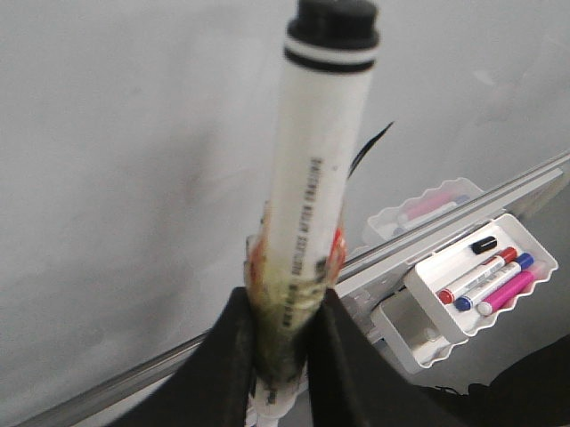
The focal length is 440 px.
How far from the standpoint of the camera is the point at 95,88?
0.08 m

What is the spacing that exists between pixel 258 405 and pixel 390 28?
107mm

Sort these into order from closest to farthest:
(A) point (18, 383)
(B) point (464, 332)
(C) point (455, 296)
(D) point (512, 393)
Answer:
(A) point (18, 383) → (B) point (464, 332) → (C) point (455, 296) → (D) point (512, 393)

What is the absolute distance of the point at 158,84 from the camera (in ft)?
0.30

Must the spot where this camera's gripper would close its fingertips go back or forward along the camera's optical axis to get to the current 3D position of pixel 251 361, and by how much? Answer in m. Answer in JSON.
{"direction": "back", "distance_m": 0.028}

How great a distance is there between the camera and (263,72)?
0.346ft

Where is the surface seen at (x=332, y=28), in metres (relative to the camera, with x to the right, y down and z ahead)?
(0.007, -0.026, 0.068)

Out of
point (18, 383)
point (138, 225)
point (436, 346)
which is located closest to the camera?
point (138, 225)

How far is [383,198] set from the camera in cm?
22.8

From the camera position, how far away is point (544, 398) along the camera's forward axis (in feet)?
2.73

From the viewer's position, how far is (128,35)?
0.08 m

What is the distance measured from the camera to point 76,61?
0.08m

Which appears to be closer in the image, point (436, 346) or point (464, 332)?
point (464, 332)

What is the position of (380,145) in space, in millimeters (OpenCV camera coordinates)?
(39, -20, 178)

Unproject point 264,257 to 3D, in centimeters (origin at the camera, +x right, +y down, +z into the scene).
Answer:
(-0.5, 1.4, 9.6)

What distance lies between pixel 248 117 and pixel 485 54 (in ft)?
0.36

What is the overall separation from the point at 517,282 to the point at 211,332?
20.22 inches

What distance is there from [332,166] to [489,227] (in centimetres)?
55.4

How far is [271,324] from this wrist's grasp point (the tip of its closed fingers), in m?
0.02

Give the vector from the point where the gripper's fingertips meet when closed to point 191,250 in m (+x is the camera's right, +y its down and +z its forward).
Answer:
(-0.031, -0.014, 0.033)

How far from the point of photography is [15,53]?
70mm

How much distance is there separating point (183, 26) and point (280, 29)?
0.02 metres

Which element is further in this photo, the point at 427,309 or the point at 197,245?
the point at 427,309

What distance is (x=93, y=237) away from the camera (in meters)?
0.11

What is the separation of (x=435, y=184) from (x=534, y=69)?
0.258 ft

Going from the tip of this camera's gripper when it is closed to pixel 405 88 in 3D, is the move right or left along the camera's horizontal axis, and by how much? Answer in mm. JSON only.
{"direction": "right", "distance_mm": 42}

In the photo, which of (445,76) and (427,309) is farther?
(427,309)
